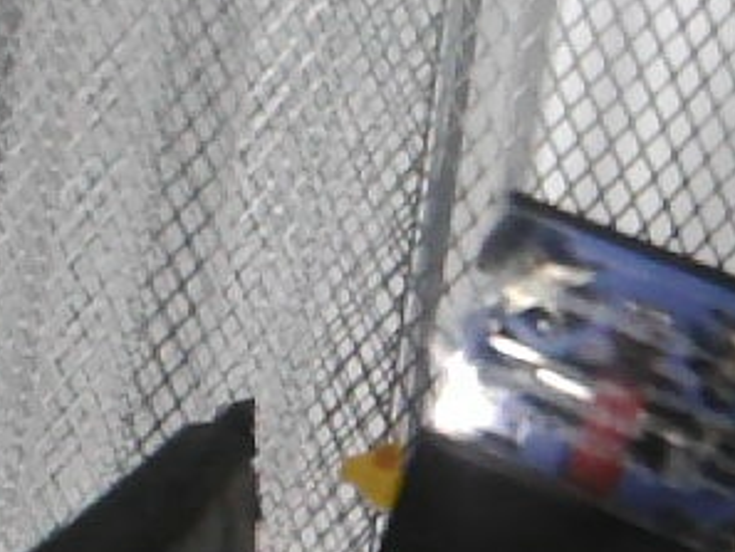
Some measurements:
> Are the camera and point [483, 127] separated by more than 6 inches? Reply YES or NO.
YES
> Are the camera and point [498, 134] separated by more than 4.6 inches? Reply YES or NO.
YES
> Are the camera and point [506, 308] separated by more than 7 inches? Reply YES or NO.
NO
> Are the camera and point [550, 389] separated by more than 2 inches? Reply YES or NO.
YES
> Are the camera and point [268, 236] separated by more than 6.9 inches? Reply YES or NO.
YES
